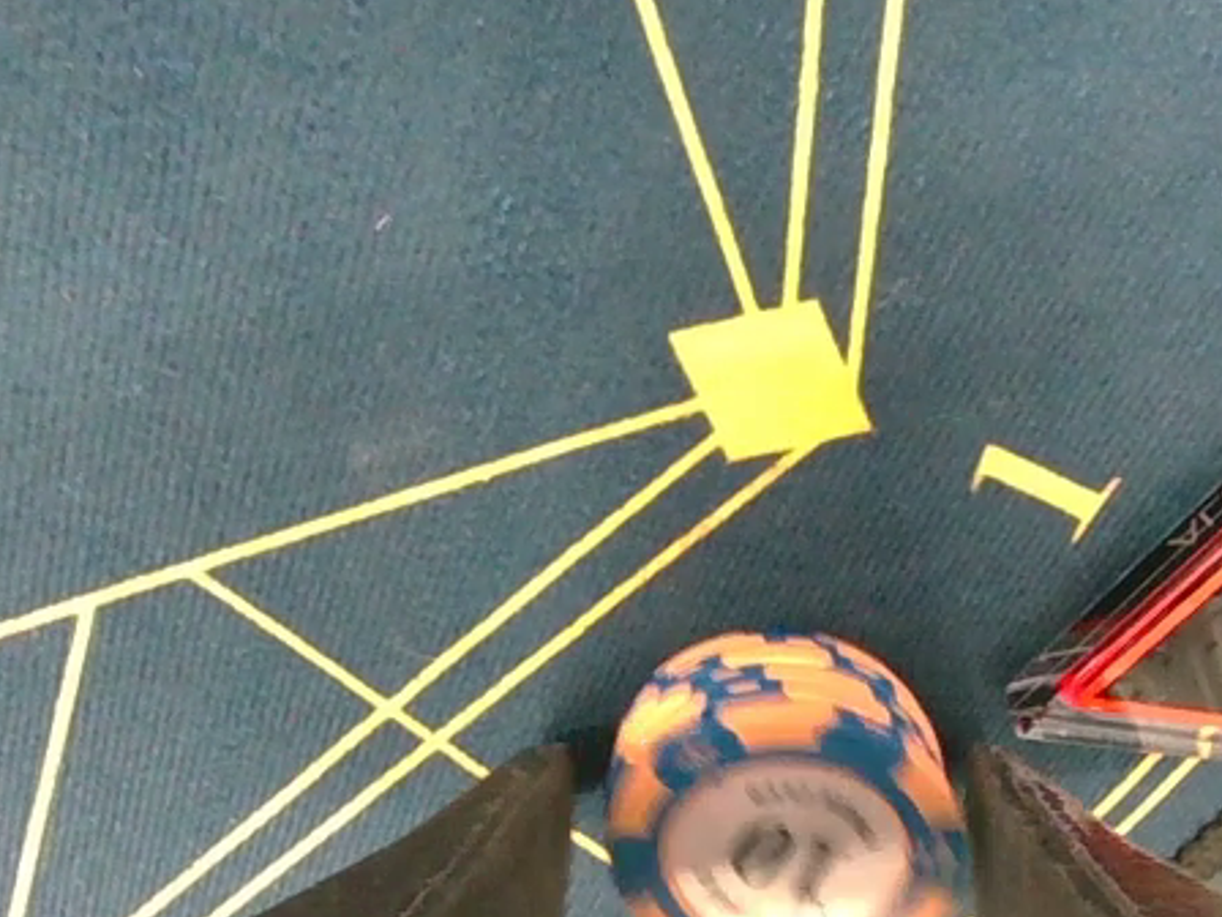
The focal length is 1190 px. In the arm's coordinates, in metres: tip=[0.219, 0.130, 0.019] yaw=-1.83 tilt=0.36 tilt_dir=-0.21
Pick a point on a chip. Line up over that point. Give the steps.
Chip: pixel (792, 866)
Where the gripper would land: (762, 839)
Error right in the image: about 0.003 m
Error up in the image: about 0.007 m, ignoring height (the point only appears below the landing spot because of the viewpoint)
Image right, in the arm's axes = (cos(yaw), sin(yaw)) = (cos(-1.83), sin(-1.83)) = (-0.256, -0.967)
Image up, in the arm's axes = (-sin(yaw), cos(yaw)) = (0.967, -0.256)
Move = error right * image right + error up * image up = 0.003 * (-0.256, -0.967) + 0.007 * (0.967, -0.256) = (0.006, -0.005) m
New position = tip + move = (0.219, 0.130) + (0.006, -0.005) = (0.225, 0.125) m
Distance to move = sqrt(0.006^2 + (-0.005)^2) = 0.008 m
Lined up already (within 0.02 m)? 0.008 < 0.02, so yes
